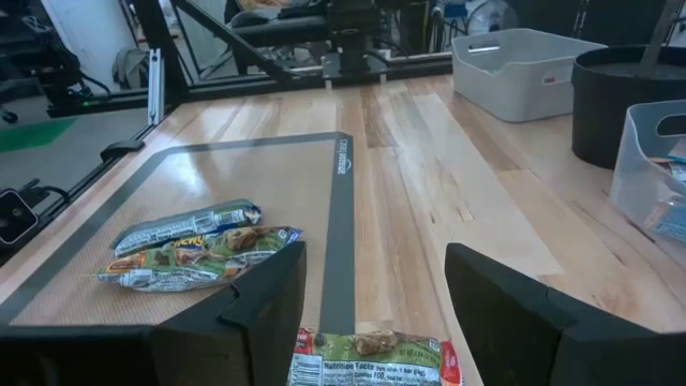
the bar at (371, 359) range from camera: 20.0 cm
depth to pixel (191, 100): 71.8 cm
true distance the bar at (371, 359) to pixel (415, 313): 5.6 cm
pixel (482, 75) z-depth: 51.0 cm
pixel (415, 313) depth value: 24.3 cm
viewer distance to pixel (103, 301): 28.0 cm
